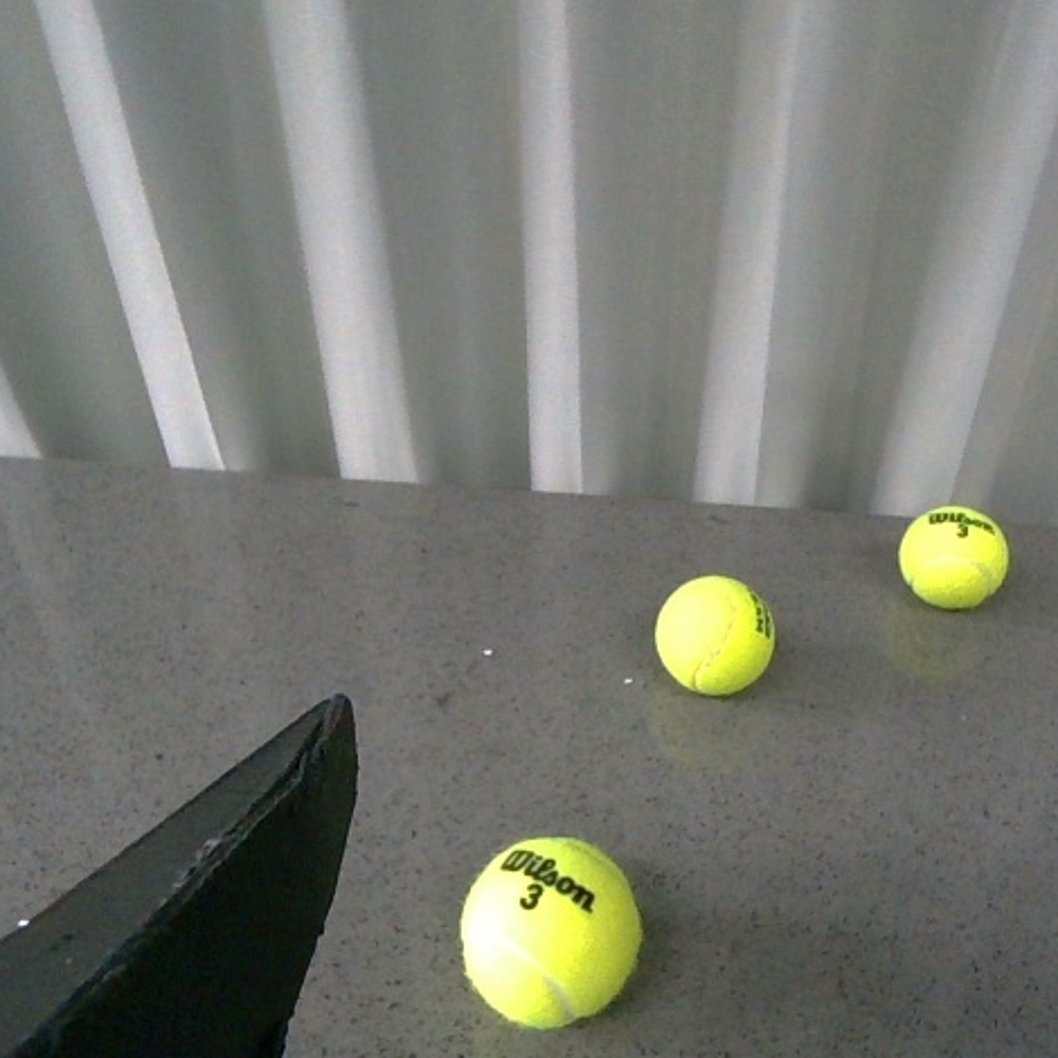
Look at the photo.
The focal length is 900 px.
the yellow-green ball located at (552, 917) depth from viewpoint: 31.7 centimeters
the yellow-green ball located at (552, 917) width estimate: 6.6 centimeters
